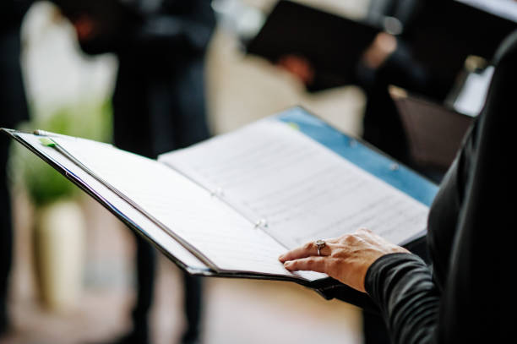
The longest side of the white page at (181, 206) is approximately 33 cm.
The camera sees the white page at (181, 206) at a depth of 83 cm.
